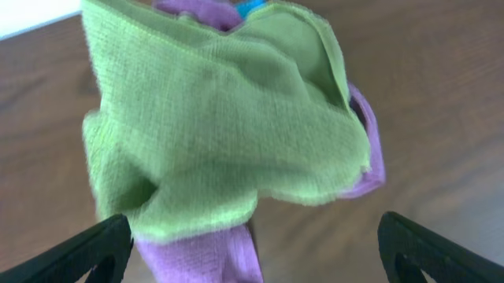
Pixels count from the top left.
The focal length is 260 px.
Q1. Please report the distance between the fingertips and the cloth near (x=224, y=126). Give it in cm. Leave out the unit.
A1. 7.0

